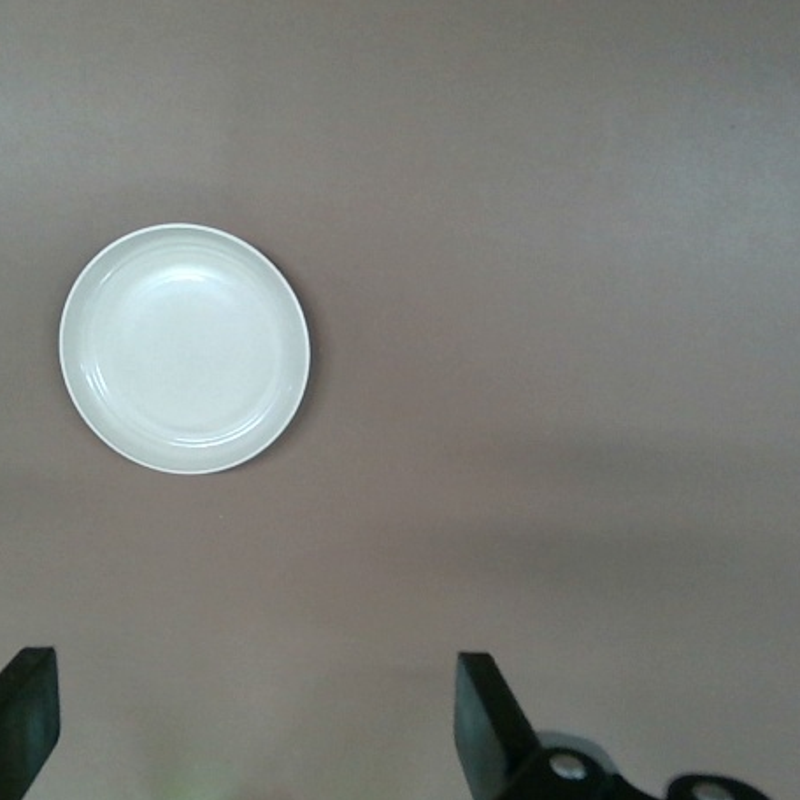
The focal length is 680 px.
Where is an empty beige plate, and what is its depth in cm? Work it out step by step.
Pixel: (185, 348)
Edges: (58, 350), (311, 350)
Apparent size = 311 - 58 = 253 px
Real size ≈ 20.2 cm
Distance = focal length · real size / apparent size = 680 · 20.2 / 253 = 54.3 cm
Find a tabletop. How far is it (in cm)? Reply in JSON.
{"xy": [585, 260], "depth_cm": 53.0}
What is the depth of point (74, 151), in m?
0.526
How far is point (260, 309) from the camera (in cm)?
53.8
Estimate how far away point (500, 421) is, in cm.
56.2
